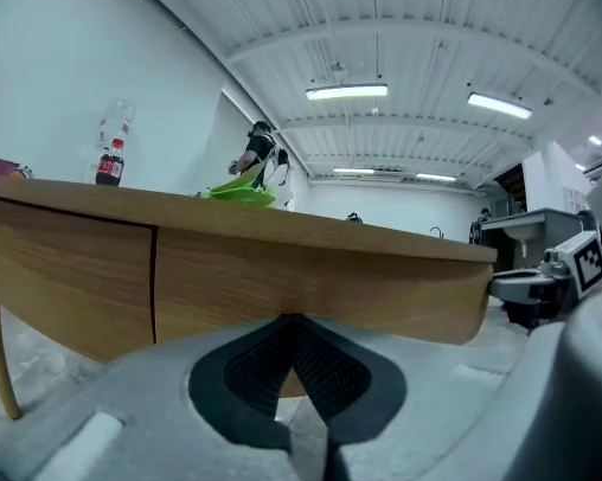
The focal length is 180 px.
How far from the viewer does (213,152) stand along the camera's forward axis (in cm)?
217.9

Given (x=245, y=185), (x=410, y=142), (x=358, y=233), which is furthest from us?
(x=410, y=142)

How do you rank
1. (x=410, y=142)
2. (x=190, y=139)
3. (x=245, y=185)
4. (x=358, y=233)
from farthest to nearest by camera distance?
(x=410, y=142)
(x=190, y=139)
(x=245, y=185)
(x=358, y=233)

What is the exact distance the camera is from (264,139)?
1.783 metres

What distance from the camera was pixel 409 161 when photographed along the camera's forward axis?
4.246m

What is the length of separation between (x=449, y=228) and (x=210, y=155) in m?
6.367

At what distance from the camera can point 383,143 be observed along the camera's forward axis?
3.881 metres

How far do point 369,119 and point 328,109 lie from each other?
0.805 metres

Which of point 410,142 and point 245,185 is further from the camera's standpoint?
point 410,142

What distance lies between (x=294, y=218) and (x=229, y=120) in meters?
3.217

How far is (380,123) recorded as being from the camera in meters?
2.839

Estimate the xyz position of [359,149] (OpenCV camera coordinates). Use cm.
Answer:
(160.9, -243.5, 438.0)

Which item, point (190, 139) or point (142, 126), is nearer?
point (142, 126)

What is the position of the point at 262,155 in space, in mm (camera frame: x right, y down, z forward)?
(-404, -894, 1737)

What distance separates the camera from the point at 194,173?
192.2 cm

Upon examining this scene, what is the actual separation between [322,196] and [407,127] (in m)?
3.539

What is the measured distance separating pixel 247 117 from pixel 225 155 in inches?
42.27

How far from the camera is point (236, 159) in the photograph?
2.687 metres

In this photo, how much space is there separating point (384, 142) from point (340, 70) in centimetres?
266.1

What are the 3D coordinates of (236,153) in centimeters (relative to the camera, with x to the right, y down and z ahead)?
(-107.3, -144.9, 267.0)

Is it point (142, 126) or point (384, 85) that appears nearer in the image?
point (142, 126)

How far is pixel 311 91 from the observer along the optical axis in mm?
2126

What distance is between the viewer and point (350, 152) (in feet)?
14.995
